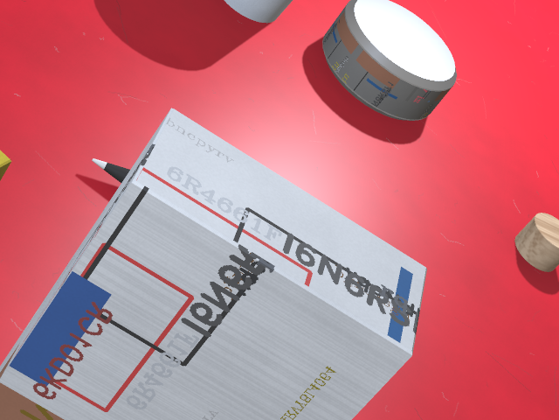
**Question:** Does the cylinder at pixel (540, 242) or pixel (138, 351) sit farther from the camera?
**Answer:** the cylinder at pixel (540, 242)

**Question:** Pixel (555, 255) is it farther from camera than pixel (106, 337)? Return a boolean.
**Answer:** true

**Question:** i need the depth for the can at pixel (389, 59)
**Answer:** 32.0 inches

